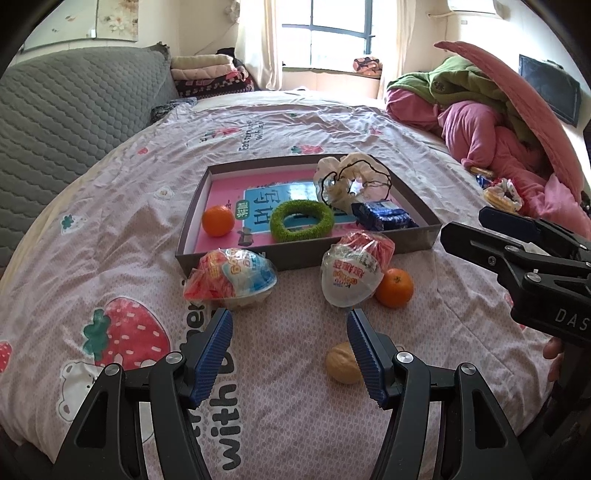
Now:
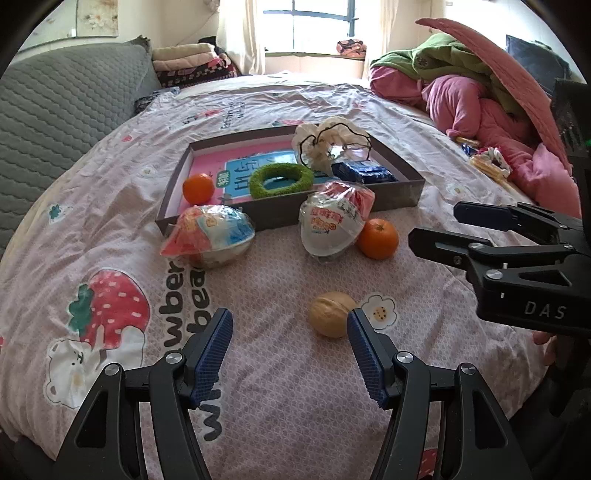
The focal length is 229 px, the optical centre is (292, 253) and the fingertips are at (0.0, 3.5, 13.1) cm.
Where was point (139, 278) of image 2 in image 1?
[158, 313]
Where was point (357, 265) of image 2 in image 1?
[372, 314]
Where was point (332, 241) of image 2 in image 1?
[352, 294]
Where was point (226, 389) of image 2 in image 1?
[246, 427]
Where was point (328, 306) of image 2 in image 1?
[345, 357]
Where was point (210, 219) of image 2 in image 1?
[234, 266]
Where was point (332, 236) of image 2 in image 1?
[353, 289]
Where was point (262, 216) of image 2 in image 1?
[283, 259]
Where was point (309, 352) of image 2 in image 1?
[324, 396]
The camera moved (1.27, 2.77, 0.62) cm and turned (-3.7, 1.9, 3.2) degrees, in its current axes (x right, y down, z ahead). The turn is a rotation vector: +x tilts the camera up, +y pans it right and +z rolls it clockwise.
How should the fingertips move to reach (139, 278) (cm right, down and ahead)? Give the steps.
Match in image 1: (158, 313)
Lens distortion: too large to triangulate
Depth by eye ≈ 17.5 cm
Right of the camera ≈ -14.1 cm
Down from the camera ≈ 2.4 cm
Offset = (right, down, depth) - fingertips = (-14.1, 2.4, 17.5) - (0.0, 3.5, 13.1) = (-14.1, -1.1, 4.4) cm
Between the fingers? no
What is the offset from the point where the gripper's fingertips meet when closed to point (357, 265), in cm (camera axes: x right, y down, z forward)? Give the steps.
Match in image 1: (372, 314)
Lens distortion: too large to triangulate
Depth by eye ≈ 19.1 cm
Right of the camera ≈ 5.6 cm
Down from the camera ≈ 1.0 cm
Offset = (right, down, depth) - fingertips = (5.6, 1.0, 19.1) - (0.0, 3.5, 13.1) = (5.6, -2.5, 6.0) cm
Between the fingers? no
